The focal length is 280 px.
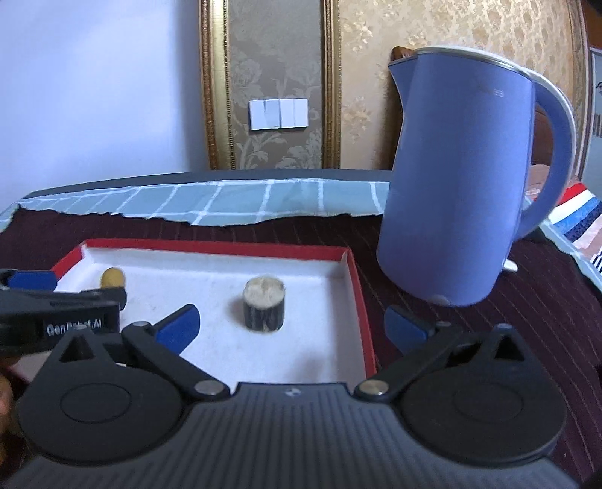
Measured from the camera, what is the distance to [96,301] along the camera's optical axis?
0.135m

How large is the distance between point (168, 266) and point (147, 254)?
0.028 m

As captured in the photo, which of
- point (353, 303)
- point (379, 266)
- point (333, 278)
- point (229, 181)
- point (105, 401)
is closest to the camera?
point (105, 401)

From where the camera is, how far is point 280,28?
2.110 feet

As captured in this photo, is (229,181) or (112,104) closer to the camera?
(229,181)

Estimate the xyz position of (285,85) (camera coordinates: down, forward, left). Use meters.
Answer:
(-0.452, 0.738, 0.021)

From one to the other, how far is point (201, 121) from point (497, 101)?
837 millimetres

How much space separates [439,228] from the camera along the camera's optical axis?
219 millimetres

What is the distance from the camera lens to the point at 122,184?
1.824 ft

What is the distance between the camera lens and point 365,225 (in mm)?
365

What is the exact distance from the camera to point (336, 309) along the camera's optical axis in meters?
0.242

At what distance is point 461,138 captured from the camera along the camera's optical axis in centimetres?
18.0

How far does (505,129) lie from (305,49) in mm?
727

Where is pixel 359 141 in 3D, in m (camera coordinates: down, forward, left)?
(-0.349, 0.934, -0.237)

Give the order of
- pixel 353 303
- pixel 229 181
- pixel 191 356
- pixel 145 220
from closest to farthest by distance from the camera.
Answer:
pixel 191 356, pixel 353 303, pixel 145 220, pixel 229 181

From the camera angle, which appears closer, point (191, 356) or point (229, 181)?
point (191, 356)

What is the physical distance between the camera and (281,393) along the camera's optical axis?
5.6 centimetres

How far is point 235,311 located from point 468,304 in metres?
0.227

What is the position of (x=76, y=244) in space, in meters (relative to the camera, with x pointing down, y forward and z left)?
(0.007, 0.334, 0.330)

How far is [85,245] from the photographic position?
277mm

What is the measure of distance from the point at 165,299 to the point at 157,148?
74.3 centimetres

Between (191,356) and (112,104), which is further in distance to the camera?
(112,104)

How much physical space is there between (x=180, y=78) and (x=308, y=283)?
2.603ft
